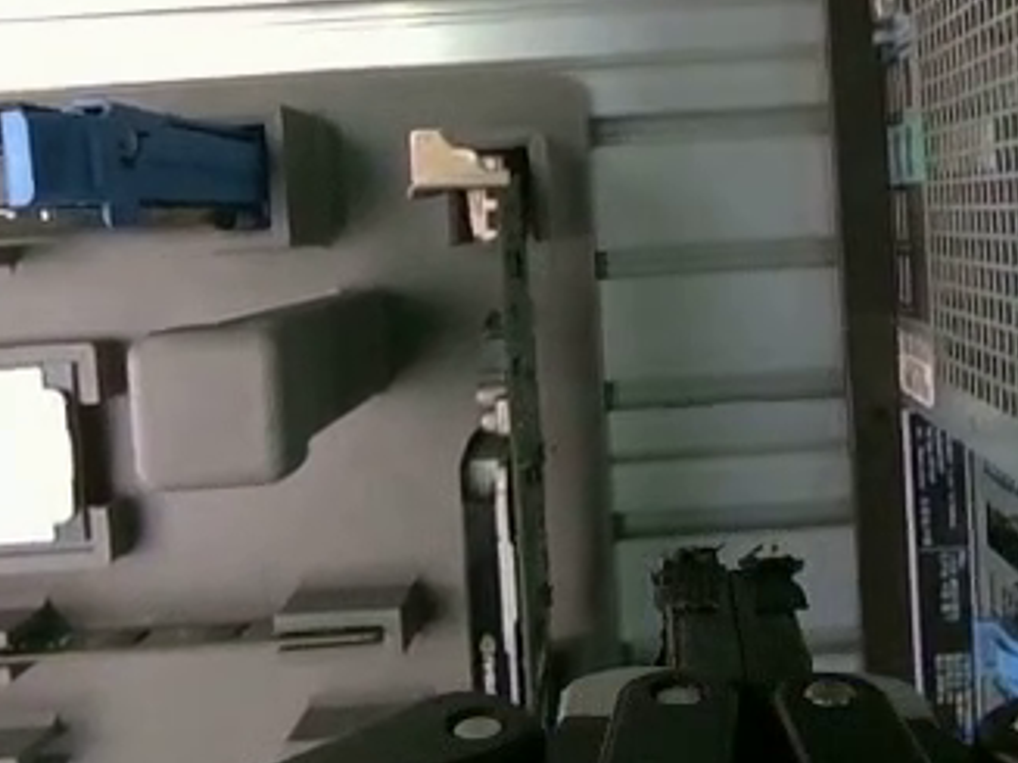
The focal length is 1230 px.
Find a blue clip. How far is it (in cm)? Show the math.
Position in the image: (107, 160)
Opposite edges: (135, 110), (135, 222)
Size in the image = 222 - 110 = 112 px
Physical size ≈ 2.2 cm
Distance = focal length · physical size / size in the image = 1230 · 2.2 / 112 = 24.2 cm
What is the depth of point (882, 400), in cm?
35.5
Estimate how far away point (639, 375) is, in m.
0.371
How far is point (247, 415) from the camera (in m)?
0.223
